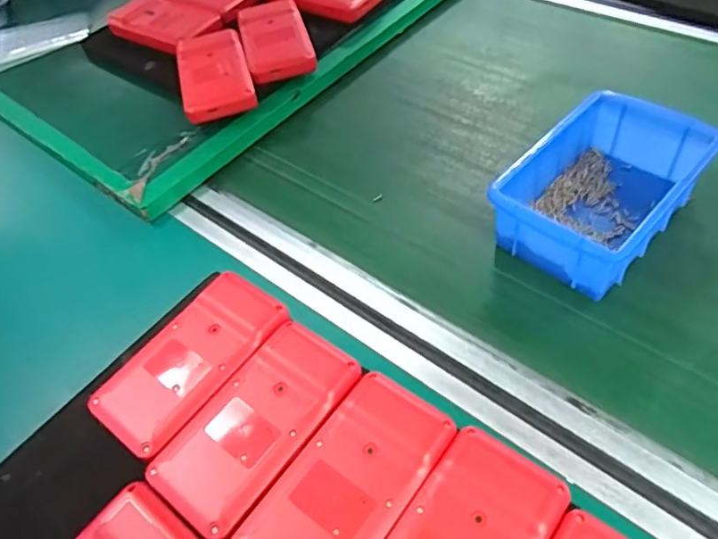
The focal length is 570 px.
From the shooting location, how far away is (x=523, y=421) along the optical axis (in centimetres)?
32.9

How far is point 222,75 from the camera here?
1.742ft

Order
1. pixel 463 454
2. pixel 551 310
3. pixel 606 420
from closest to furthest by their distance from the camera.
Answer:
pixel 463 454 → pixel 606 420 → pixel 551 310

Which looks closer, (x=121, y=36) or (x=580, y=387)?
(x=580, y=387)

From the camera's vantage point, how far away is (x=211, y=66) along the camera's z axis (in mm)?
542

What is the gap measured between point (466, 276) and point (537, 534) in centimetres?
18.8

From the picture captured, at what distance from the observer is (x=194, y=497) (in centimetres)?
30.3

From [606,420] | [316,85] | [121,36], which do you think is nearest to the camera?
[606,420]

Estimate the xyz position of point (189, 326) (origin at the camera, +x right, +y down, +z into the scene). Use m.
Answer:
(-0.108, 0.036, 0.372)

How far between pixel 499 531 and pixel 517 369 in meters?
0.11

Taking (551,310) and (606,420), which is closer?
(606,420)

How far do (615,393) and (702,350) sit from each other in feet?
0.21

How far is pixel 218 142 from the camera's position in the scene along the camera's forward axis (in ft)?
1.66

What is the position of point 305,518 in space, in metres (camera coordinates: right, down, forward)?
(-0.026, 0.124, 0.287)

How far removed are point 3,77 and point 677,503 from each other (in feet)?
2.36

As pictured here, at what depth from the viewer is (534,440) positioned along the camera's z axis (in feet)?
1.06

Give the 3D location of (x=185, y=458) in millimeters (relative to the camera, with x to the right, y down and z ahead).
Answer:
(-95, 104, 318)

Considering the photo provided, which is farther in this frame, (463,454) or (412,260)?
(412,260)

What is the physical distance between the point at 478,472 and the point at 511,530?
0.03m

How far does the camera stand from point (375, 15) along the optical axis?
1.988ft

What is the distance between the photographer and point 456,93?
1.737ft

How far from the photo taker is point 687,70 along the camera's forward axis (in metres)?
0.50

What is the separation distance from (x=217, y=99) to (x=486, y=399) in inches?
13.59
